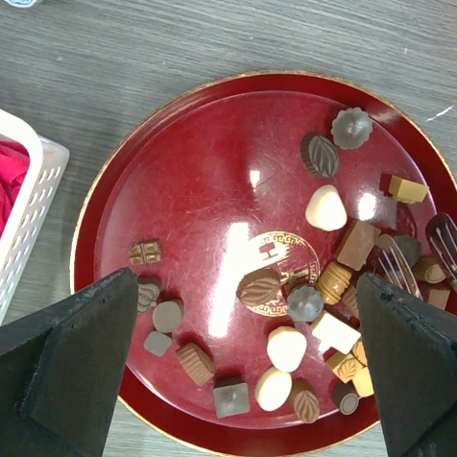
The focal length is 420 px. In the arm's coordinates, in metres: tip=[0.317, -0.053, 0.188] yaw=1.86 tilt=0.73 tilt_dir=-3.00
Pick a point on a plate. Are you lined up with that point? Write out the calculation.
Plate: at (205, 185)
Where the gripper would land if lowered straight down: (218, 218)
Offset right in the picture ~ -0.009 m
Offset up in the picture ~ 0.026 m
Picture right, in the arm's axes = (cos(yaw), sin(yaw)) = (cos(1.86), sin(1.86)) = (-0.285, 0.958)
Picture up, in the arm's axes = (-sin(yaw), cos(yaw)) = (-0.958, -0.285)
Move = offset right * picture right + offset up * picture up = -0.009 * (-0.285, 0.958) + 0.026 * (-0.958, -0.285) = (-0.022, -0.016) m
Goal = tip + move = (0.317, -0.053) + (-0.022, -0.016) = (0.295, -0.069) m
Distance to move = sqrt((-0.022)**2 + (-0.016)**2) = 0.027 m
Lined up (within 0.02 m)? 0.027 >= 0.02, so no
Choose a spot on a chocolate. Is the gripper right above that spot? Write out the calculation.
Chocolate: at (194, 360)
Where the gripper would land if lowered straight down: (218, 218)
Offset right in the picture ~ -0.020 m
Offset up in the picture ~ -0.106 m
Picture right, in the arm's axes = (cos(yaw), sin(yaw)) = (cos(1.86), sin(1.86)) = (-0.285, 0.958)
Picture up, in the arm's axes = (-sin(yaw), cos(yaw)) = (-0.958, -0.285)
Move = offset right * picture right + offset up * picture up = -0.020 * (-0.285, 0.958) + (-0.106) * (-0.958, -0.285) = (0.107, 0.011) m
Goal = tip + move = (0.317, -0.053) + (0.107, 0.011) = (0.424, -0.042) m
Distance to move = sqrt(0.107**2 + 0.011**2) = 0.108 m
Lined up (within 0.02 m)? 0.108 >= 0.02, so no
